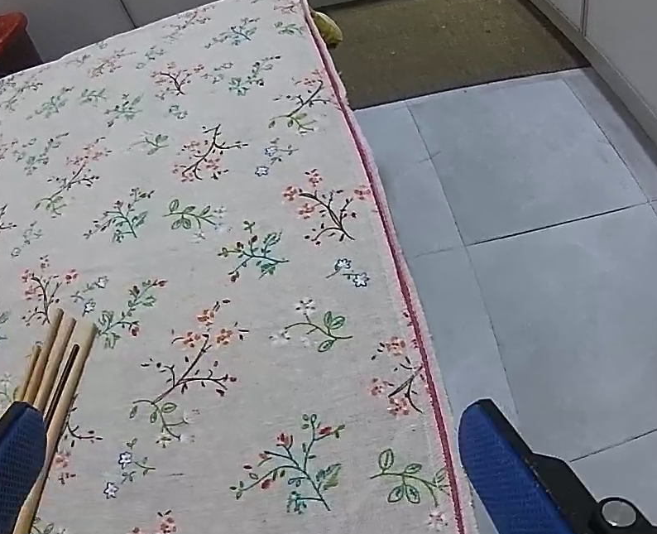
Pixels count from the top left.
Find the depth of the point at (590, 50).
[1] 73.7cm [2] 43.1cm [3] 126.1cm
1
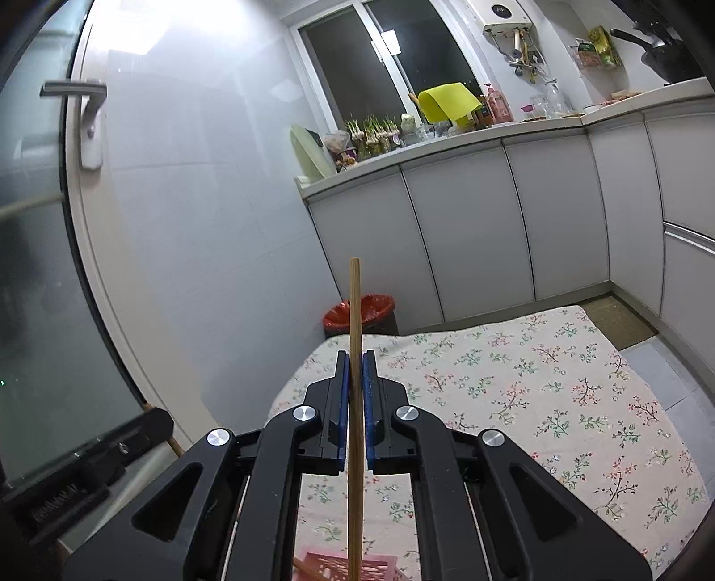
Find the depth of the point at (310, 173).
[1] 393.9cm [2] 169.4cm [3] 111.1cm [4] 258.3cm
3
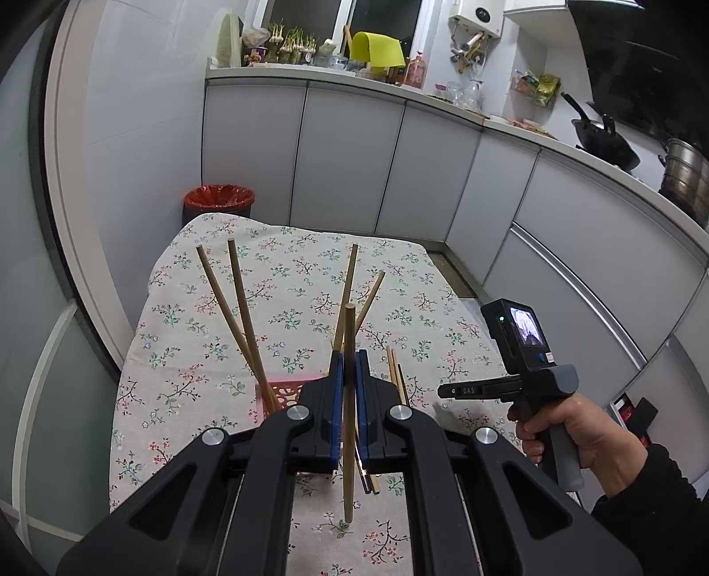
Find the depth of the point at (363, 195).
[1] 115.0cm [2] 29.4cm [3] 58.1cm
1
